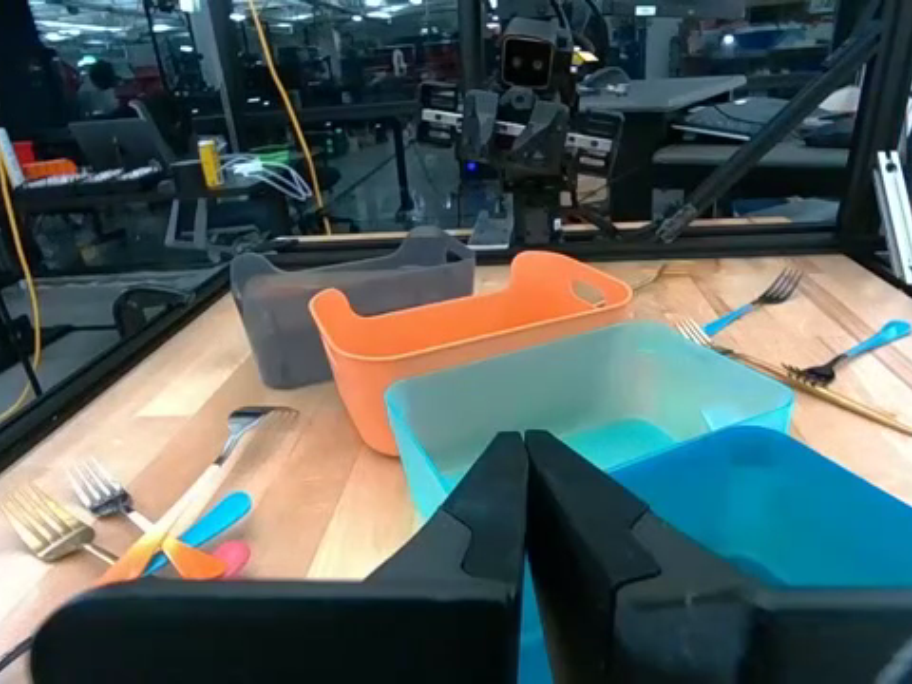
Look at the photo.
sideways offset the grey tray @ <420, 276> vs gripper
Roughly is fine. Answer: For the grey tray @ <420, 276>: 0.04m left.
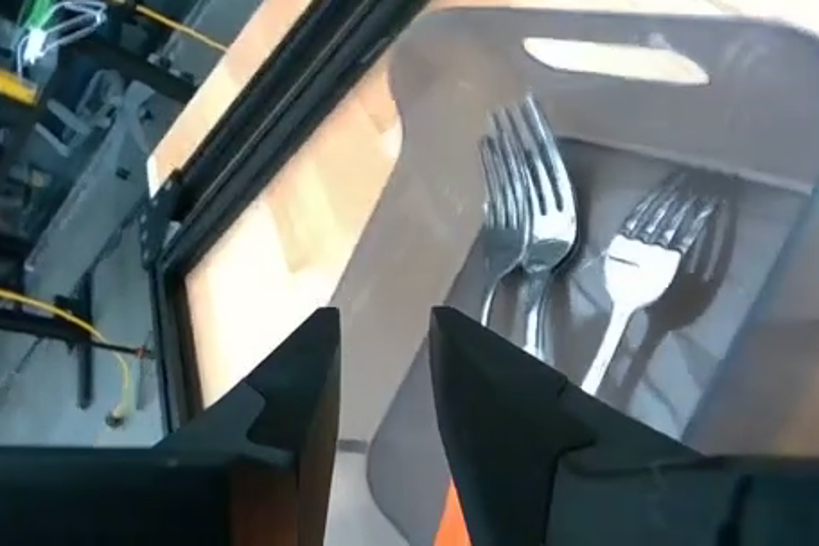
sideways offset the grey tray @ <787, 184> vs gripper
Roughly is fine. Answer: For the grey tray @ <787, 184>: 0.13m right.
